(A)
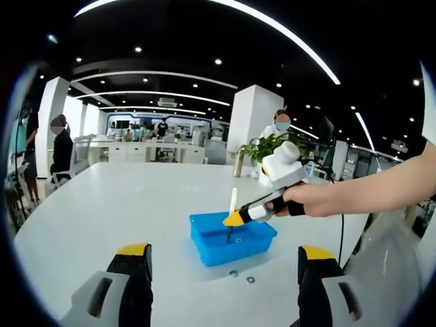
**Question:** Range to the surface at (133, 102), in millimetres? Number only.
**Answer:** 4043

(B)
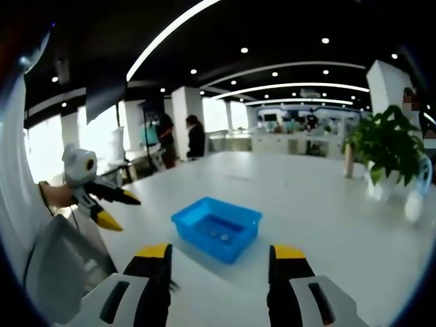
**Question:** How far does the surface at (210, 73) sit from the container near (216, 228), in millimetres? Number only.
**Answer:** 3755

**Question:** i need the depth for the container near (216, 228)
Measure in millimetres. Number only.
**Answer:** 334

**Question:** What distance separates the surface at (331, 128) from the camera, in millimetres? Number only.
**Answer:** 3335

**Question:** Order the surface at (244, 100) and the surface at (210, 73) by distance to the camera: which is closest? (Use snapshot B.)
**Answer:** surface at (210, 73)

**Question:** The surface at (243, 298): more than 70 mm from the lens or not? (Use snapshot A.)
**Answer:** Yes.

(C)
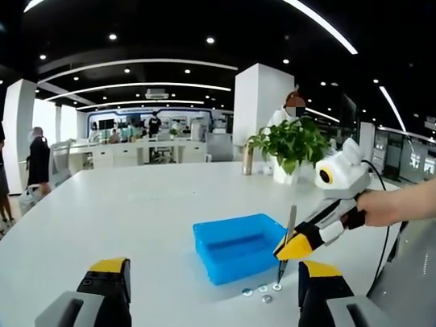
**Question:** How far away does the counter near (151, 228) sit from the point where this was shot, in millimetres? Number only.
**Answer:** 368

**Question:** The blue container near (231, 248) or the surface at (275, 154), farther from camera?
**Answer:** surface at (275, 154)

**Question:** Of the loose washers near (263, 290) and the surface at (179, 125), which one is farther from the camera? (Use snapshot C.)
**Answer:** surface at (179, 125)

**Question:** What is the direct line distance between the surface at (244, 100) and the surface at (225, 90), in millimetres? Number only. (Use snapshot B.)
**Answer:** 851

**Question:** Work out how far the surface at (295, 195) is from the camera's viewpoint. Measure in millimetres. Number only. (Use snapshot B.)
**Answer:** 444

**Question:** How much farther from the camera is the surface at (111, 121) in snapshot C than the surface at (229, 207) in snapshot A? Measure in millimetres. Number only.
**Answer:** 3545

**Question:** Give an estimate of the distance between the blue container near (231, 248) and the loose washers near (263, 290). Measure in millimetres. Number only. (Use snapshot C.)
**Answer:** 118

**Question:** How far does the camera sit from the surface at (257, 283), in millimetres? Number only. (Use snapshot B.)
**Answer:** 183

